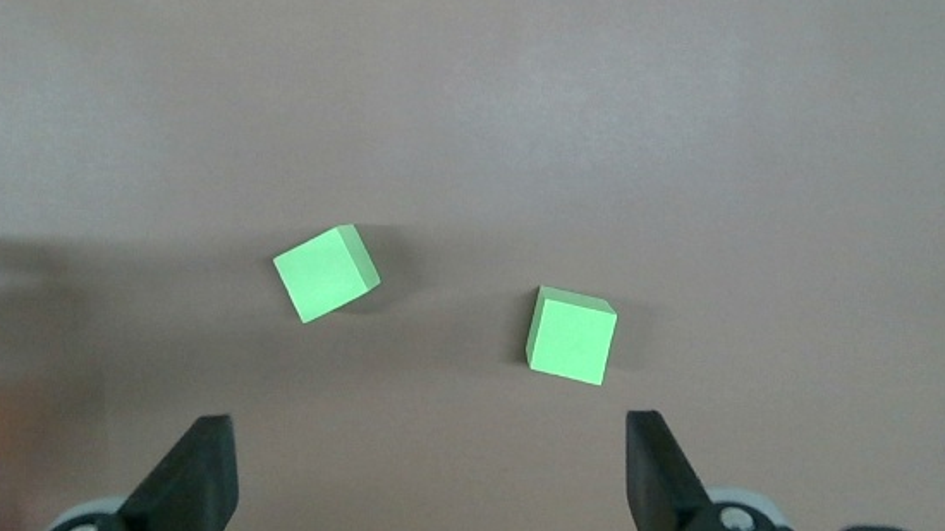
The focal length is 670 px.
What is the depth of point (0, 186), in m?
0.602
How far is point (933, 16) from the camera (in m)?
0.580
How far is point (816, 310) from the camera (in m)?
0.590
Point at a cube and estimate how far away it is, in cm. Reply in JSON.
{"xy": [573, 323], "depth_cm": 54.2}
